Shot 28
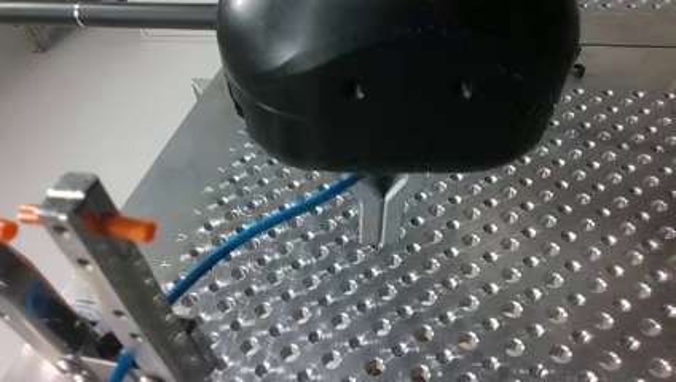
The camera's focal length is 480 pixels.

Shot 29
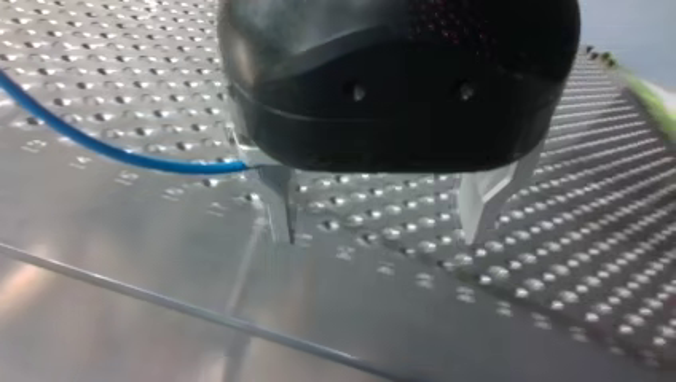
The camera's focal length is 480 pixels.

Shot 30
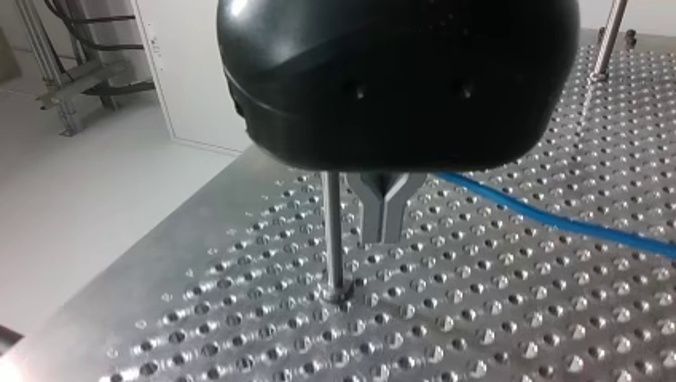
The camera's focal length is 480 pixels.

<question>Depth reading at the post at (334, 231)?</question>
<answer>about 23.9 centimeters</answer>
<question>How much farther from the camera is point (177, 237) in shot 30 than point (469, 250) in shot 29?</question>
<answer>5.4 centimeters</answer>
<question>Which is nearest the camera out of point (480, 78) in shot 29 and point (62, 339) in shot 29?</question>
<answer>point (480, 78) in shot 29</answer>
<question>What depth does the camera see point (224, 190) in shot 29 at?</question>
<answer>about 22.3 centimeters</answer>
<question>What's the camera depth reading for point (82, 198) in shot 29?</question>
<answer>about 19.1 centimeters</answer>
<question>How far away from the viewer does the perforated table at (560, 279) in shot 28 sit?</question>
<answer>about 24.4 centimeters</answer>
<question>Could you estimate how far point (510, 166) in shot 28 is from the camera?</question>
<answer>about 30.3 centimeters</answer>
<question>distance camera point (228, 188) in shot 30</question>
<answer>about 34.9 centimeters</answer>
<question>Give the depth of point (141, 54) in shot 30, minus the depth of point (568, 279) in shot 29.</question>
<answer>164.7 centimeters</answer>
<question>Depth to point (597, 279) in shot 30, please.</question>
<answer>about 26.9 centimeters</answer>
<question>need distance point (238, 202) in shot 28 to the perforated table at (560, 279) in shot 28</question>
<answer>about 18.6 centimeters</answer>
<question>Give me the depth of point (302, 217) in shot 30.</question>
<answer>about 32.2 centimeters</answer>
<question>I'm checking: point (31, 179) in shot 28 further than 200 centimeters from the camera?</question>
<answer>no</answer>
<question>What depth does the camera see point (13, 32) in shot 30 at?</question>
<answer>about 216.2 centimeters</answer>
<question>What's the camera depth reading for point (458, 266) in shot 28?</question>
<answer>about 25.3 centimeters</answer>
